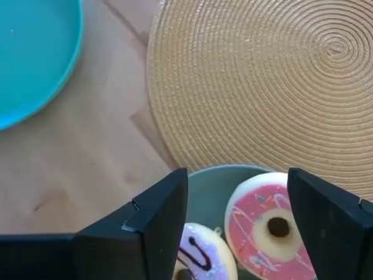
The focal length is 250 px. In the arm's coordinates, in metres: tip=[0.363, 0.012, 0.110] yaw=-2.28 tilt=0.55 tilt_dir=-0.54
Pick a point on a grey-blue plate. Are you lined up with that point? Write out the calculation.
Grey-blue plate: pixel (213, 183)
Going straight down, the gripper lands at: (245, 184)
Error right in the image ≈ -0.026 m
Error up in the image ≈ 0.001 m
Image right, in the arm's axes = (cos(yaw), sin(yaw)) = (cos(-2.28), sin(-2.28)) = (-0.651, -0.759)
Image up, in the arm's axes = (-sin(yaw), cos(yaw)) = (0.759, -0.651)
Move = error right × image right + error up × image up = -0.026 × (-0.651, -0.759) + 0.001 × (0.759, -0.651) = (0.018, 0.019) m
Goal = tip + move = (0.363, 0.012) + (0.018, 0.019) = (0.381, 0.031) m
Distance to move = √(0.018² + 0.019²) = 0.026 m
Lined up (within 0.02 m)? 0.026 ≥ 0.02, so no
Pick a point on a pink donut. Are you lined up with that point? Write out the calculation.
Pink donut: pixel (271, 226)
Going straight down, the gripper lands at: (245, 184)
Error right in the image ≈ 0.019 m
Error up in the image ≈ -0.031 m
Image right, in the arm's axes = (cos(yaw), sin(yaw)) = (cos(-2.28), sin(-2.28)) = (-0.651, -0.759)
Image up, in the arm's axes = (-sin(yaw), cos(yaw)) = (0.759, -0.651)
Move = error right × image right + error up × image up = 0.019 × (-0.651, -0.759) + (-0.031) × (0.759, -0.651) = (-0.036, 0.006) m
Goal = tip + move = (0.363, 0.012) + (-0.036, 0.006) = (0.327, 0.018) m
Distance to move = √((-0.036)² + 0.006²) = 0.036 m
Lined up (within 0.02 m)? 0.036 ≥ 0.02, so no
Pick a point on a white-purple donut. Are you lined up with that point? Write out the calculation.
White-purple donut: pixel (198, 257)
Going straight down, the gripper lands at: (245, 184)
Error right in the image ≈ -0.034 m
Error up in the image ≈ -0.050 m
Image right, in the arm's axes = (cos(yaw), sin(yaw)) = (cos(-2.28), sin(-2.28)) = (-0.651, -0.759)
Image up, in the arm's axes = (-sin(yaw), cos(yaw)) = (0.759, -0.651)
Move = error right × image right + error up × image up = -0.034 × (-0.651, -0.759) + (-0.050) × (0.759, -0.651) = (-0.016, 0.058) m
Goal = tip + move = (0.363, 0.012) + (-0.016, 0.058) = (0.347, 0.070) m
Distance to move = √((-0.016)² + 0.058²) = 0.060 m
Lined up (within 0.02 m)? 0.060 ≥ 0.02, so no
